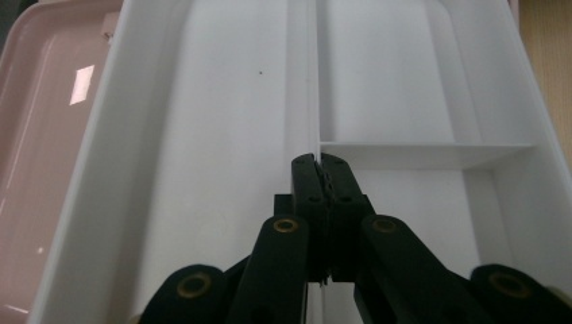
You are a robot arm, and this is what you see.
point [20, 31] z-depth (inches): 8.7
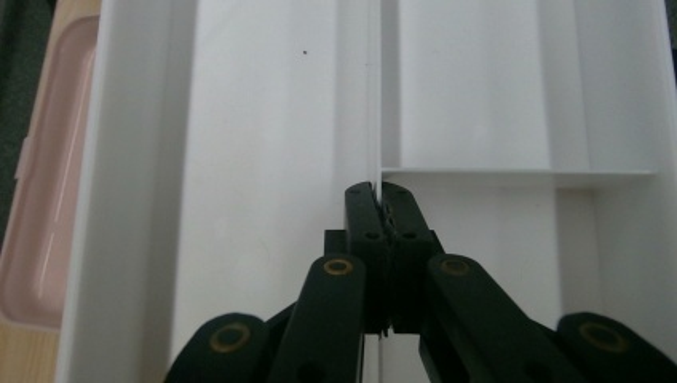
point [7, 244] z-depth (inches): 9.1
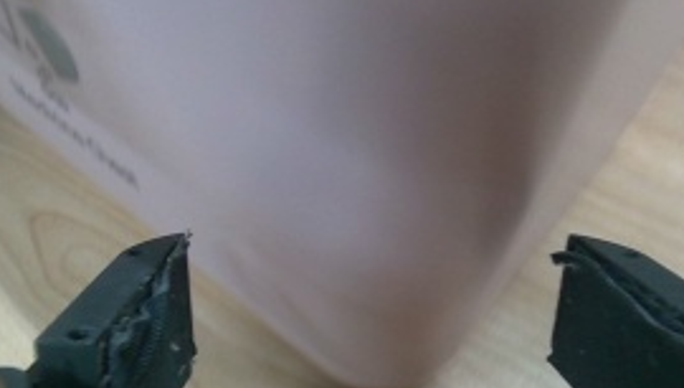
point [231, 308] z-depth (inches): 5.9
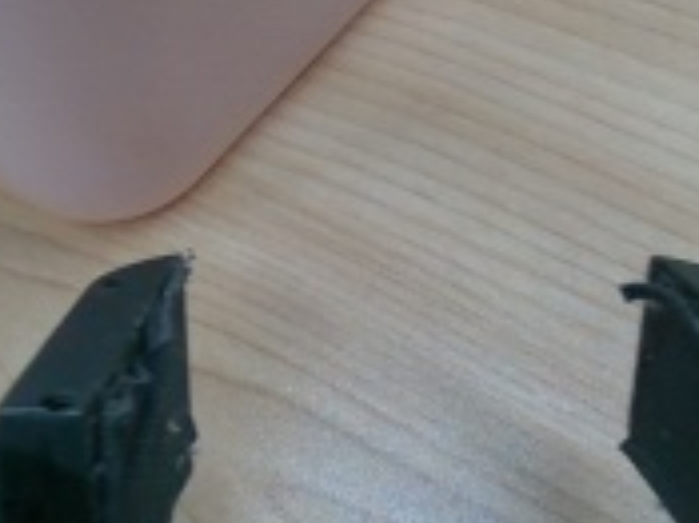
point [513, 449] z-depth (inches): 5.1
